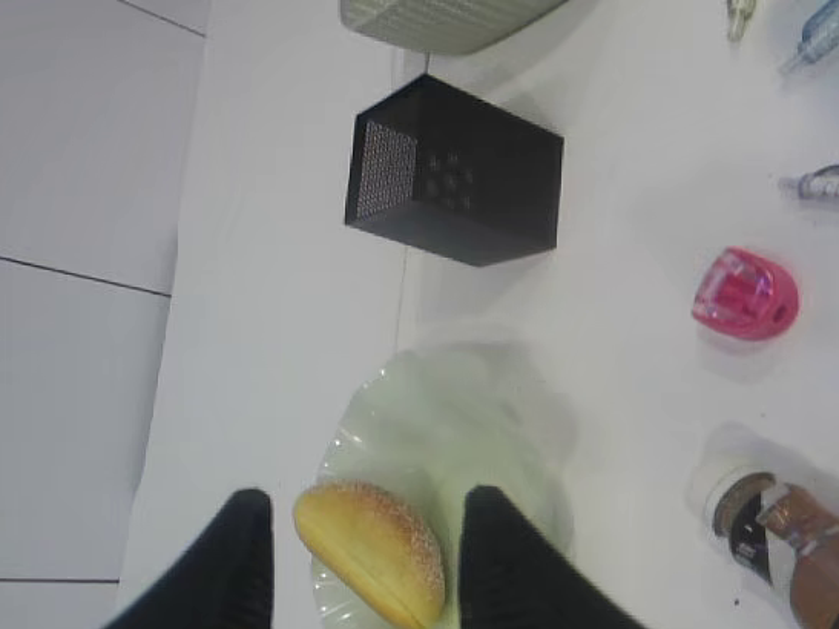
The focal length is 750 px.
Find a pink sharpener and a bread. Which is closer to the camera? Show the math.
Pink sharpener: pixel (746, 299), depth ≈ 33.0 cm
Bread: pixel (361, 530), depth ≈ 46.1 cm
Depths: 33.0 < 46.1
Answer: pink sharpener
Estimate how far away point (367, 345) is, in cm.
62.0
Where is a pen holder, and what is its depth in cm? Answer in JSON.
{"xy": [453, 177], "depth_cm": 41.5}
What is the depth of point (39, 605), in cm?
99.3
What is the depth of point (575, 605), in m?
0.084
